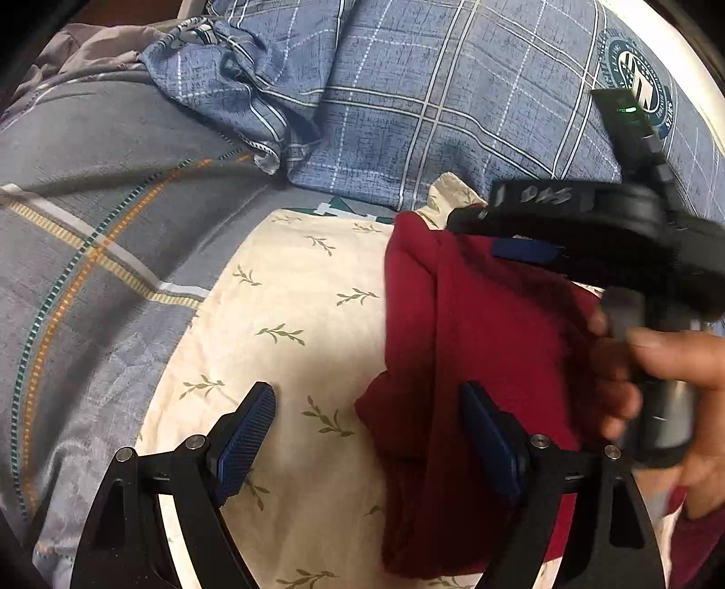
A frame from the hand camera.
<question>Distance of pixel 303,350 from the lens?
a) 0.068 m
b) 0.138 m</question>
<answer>b) 0.138 m</answer>
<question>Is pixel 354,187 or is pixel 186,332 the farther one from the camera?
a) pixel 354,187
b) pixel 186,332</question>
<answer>a) pixel 354,187</answer>
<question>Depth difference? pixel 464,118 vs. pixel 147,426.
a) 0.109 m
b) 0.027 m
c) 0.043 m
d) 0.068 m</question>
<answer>a) 0.109 m</answer>
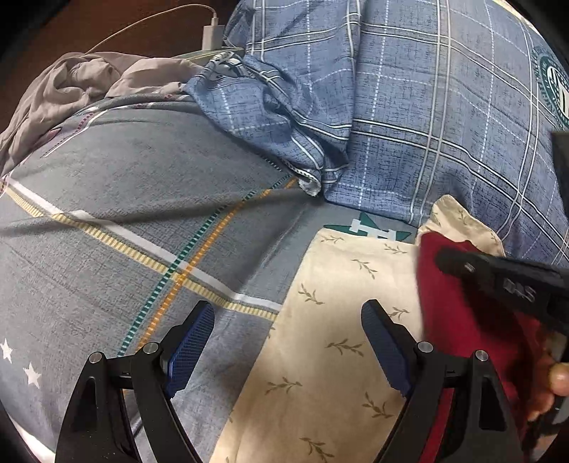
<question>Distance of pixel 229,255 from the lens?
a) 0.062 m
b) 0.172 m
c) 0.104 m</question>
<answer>b) 0.172 m</answer>
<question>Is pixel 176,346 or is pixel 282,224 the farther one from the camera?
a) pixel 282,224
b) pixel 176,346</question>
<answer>a) pixel 282,224</answer>
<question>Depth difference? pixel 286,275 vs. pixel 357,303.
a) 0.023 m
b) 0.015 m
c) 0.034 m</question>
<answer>c) 0.034 m</answer>
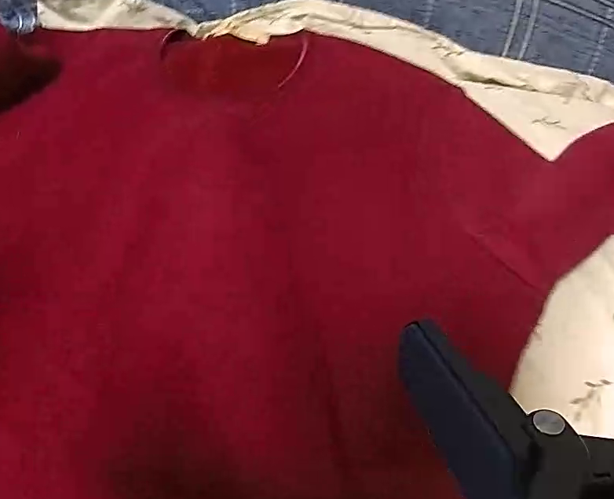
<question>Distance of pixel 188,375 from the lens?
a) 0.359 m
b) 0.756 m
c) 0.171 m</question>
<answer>c) 0.171 m</answer>
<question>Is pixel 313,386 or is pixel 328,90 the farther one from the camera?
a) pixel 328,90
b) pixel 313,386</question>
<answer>a) pixel 328,90</answer>
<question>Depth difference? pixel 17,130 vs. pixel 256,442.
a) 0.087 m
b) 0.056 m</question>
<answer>a) 0.087 m</answer>
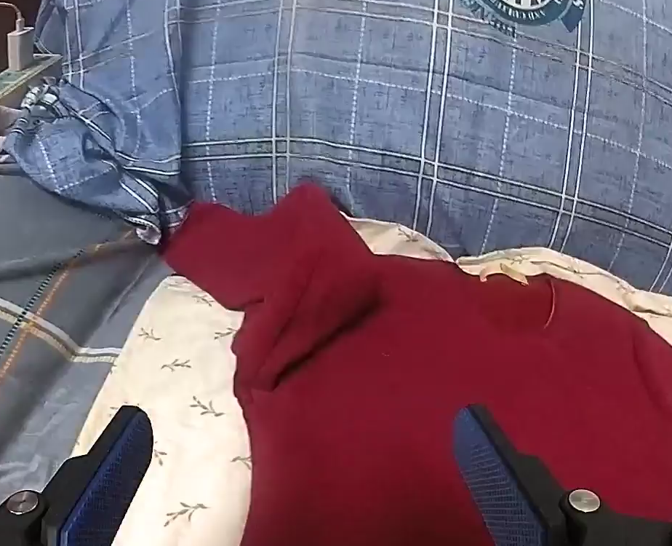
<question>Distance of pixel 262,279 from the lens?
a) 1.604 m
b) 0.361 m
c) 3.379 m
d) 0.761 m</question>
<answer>b) 0.361 m</answer>
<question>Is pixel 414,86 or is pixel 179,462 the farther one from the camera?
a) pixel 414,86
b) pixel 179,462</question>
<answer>a) pixel 414,86</answer>
